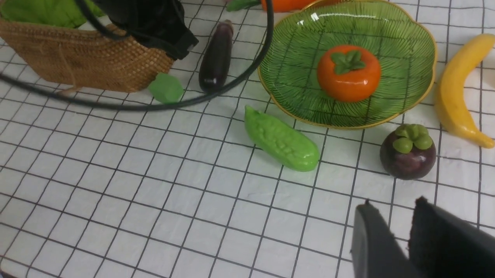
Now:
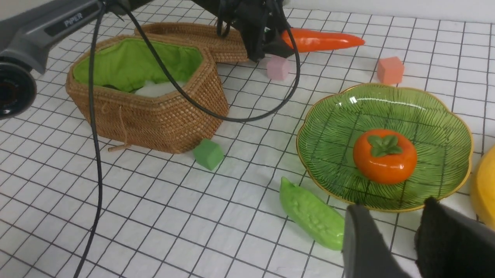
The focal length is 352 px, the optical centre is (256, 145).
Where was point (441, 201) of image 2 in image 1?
[405, 113]
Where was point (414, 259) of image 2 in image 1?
[380, 172]
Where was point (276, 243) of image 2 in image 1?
[245, 171]
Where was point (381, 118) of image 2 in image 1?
[344, 35]
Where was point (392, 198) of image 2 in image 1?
[357, 115]
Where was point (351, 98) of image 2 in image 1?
[313, 15]
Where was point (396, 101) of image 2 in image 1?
[359, 15]
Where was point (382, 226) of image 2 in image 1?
[349, 144]
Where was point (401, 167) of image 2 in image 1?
[365, 82]
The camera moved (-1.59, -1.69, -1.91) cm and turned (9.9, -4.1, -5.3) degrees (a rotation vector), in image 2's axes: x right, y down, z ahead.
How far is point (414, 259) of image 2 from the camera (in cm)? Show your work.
In image 1: (380, 172)
Lens distortion: small
With the camera's turn undone = (380, 172) rotated by (-9.9, 4.1, 5.3) degrees = (408, 250)
Disparity in y = 250 − 259 = -9 px, too small to triangulate
Estimated depth ≈ 45.1 cm
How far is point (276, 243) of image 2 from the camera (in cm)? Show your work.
In image 1: (245, 171)
Lens distortion: small
With the camera's turn undone = (245, 171) rotated by (-9.9, 4.1, 5.3) degrees = (265, 234)
Disparity in x = 265 − 276 = -11 px
Pixels from centre = 265 − 256 = 9 px
Depth = (focal length × move right − pixels from centre × move ahead) / disparity = (352 × (-1.59) − 9 × (-1.91)) / (-11) = (-559.68 − (-17.19)) / (-11) = -542.49 / (-11) = 49.3 cm
